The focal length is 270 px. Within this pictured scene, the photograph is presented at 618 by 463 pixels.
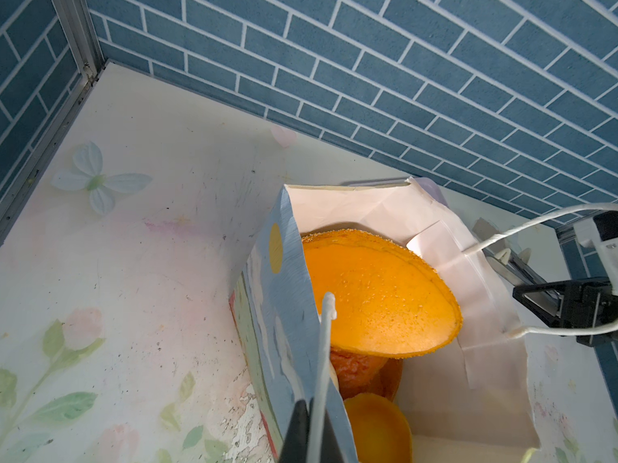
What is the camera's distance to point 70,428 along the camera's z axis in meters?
0.27

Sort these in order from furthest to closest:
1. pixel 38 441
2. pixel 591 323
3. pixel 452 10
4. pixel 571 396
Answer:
pixel 571 396, pixel 452 10, pixel 591 323, pixel 38 441

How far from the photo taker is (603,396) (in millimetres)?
575

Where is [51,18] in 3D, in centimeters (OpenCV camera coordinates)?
(-38.9, -30.0, 43.8)

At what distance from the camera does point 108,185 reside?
1.321 feet

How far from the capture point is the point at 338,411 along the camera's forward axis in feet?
0.34

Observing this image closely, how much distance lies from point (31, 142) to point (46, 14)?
0.575 ft

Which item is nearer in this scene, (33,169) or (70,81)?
(33,169)

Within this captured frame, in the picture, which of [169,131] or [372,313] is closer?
[372,313]

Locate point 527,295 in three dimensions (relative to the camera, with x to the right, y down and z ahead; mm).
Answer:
(296, 83, 366)

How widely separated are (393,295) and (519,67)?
0.48 m

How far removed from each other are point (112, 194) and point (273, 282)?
0.35m

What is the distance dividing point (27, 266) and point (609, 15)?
0.82 m

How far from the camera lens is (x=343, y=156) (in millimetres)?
598

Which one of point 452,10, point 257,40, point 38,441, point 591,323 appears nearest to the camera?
point 38,441

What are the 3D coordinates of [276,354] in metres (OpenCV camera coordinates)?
(-0.022, 0.078, 0.177)

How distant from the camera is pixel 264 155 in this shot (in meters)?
0.53

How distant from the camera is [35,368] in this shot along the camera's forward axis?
0.29 meters

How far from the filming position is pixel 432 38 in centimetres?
44.6

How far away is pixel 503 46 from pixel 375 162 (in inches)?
10.50

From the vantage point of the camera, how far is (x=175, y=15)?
0.46m

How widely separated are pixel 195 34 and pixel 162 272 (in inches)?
14.64

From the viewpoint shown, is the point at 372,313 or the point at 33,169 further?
the point at 33,169
